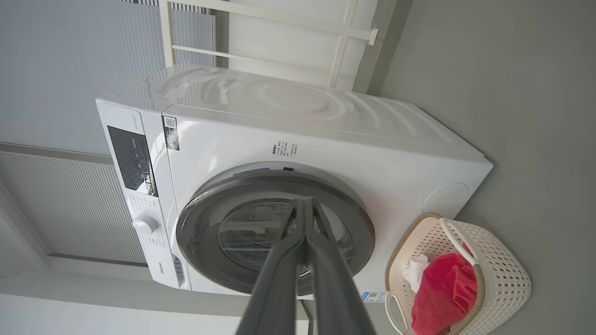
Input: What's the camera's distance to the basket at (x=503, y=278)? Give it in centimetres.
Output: 36.1
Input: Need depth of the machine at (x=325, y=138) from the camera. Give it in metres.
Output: 0.430
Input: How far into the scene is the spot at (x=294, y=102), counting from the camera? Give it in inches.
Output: 22.6
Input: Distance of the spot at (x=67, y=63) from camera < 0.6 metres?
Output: No.
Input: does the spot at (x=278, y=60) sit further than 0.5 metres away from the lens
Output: Yes.
